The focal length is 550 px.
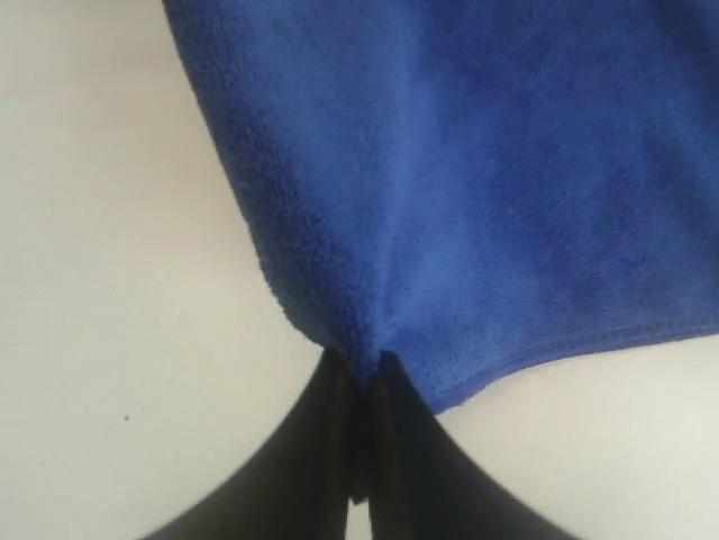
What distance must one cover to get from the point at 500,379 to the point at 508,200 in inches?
2.84

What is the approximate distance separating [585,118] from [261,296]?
14.9 centimetres

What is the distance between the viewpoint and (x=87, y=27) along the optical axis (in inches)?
8.27

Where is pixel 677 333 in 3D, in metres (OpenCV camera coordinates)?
(0.129, 0.034, 0.225)

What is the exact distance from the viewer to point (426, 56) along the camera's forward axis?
0.213m

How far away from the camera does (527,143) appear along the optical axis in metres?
0.224

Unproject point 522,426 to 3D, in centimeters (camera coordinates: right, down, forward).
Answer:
(6.7, 7.3, 22.7)

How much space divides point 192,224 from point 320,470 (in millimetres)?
158

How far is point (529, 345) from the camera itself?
0.216m

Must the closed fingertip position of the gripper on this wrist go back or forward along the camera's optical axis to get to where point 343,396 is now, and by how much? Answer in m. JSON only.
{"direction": "back", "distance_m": 0.025}

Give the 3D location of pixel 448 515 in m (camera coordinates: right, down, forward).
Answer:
(0.010, 0.030, 0.063)

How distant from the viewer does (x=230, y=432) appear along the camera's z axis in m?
0.217

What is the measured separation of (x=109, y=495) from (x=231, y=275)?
0.315 feet

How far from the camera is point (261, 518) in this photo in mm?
62

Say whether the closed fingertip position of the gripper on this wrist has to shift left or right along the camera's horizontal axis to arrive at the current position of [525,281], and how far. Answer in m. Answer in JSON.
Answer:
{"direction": "right", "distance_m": 0.066}

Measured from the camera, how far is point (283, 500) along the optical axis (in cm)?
6.6

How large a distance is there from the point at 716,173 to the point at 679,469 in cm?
12.3

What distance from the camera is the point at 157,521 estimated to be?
0.216 metres

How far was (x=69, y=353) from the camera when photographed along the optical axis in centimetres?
21.2

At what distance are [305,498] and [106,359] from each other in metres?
0.173

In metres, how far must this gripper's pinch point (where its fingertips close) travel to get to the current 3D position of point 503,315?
0.109

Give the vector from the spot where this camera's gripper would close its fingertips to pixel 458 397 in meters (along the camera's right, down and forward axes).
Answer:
(0.040, 0.026, 0.096)
